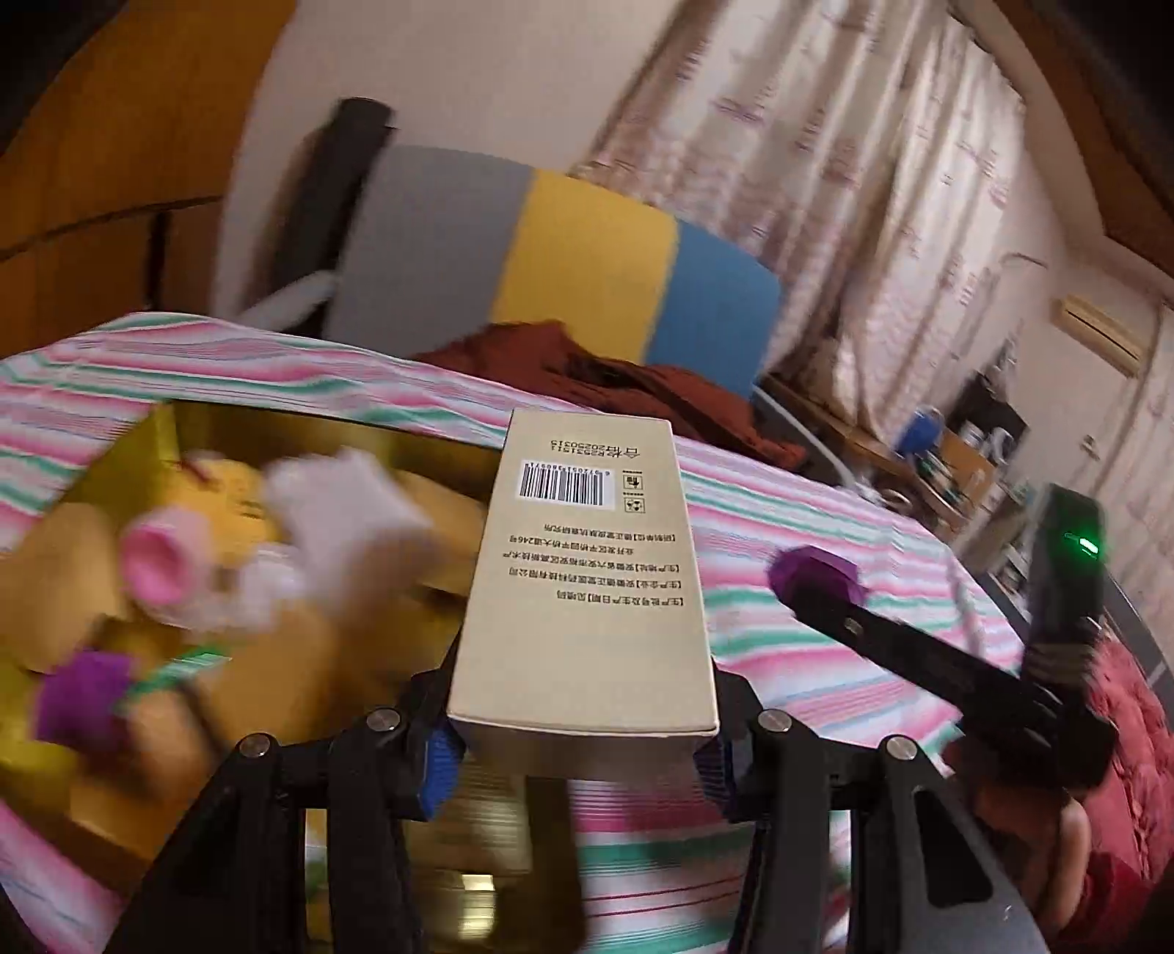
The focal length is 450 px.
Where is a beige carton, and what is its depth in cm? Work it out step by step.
Location: (588, 580)
Opposite edges: (471, 588), (703, 605)
Span in the image = sqrt((703 - 471)^2 + (605 - 588)^2) = 233 px
Physical span ≈ 4.5 cm
Distance from the camera = focal length * physical span / span in the image = 450 * 4.5 / 233 = 8.7 cm
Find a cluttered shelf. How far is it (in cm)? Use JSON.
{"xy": [954, 456], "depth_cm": 173.5}
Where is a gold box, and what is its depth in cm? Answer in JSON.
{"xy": [309, 434], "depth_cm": 25.1}
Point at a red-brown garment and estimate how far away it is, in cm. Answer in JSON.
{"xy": [588, 368], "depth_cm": 68.6}
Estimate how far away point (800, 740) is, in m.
0.063
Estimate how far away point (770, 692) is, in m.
0.256
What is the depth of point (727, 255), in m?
1.016
